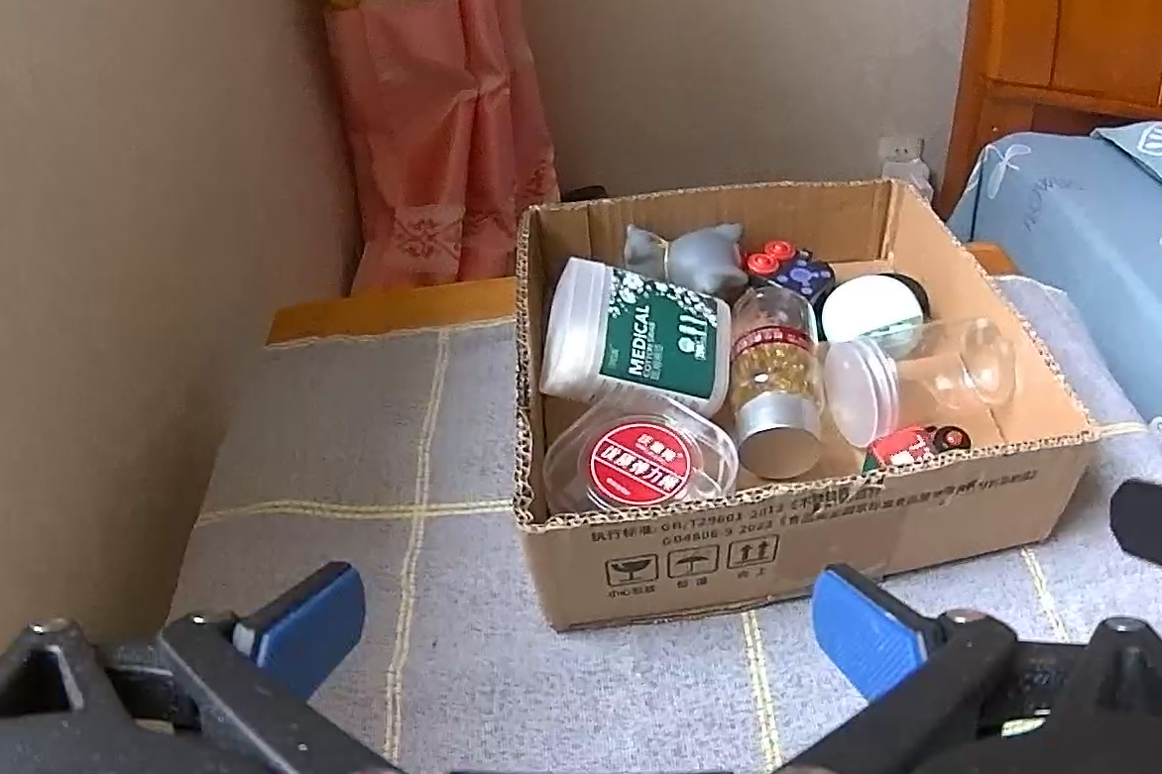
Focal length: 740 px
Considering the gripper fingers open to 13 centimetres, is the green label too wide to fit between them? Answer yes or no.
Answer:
No
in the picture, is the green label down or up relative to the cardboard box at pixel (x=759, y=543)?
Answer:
Up
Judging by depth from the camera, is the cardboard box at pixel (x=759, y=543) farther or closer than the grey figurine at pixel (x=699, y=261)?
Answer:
Closer
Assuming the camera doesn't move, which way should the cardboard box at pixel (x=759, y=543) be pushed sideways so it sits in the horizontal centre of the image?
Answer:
Left
